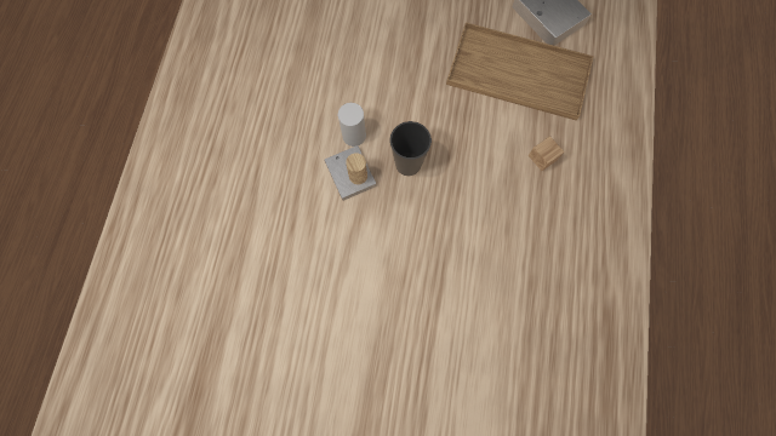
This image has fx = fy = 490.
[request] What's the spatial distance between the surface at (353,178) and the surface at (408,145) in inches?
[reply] 4.7 inches
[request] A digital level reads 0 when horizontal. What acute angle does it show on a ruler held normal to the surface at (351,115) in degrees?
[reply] 90°
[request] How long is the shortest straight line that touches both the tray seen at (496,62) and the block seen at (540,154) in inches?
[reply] 2.6 inches
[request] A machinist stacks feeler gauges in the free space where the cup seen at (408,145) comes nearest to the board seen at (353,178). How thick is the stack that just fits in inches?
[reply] 1.8 inches
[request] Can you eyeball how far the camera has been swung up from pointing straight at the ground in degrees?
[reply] 16°
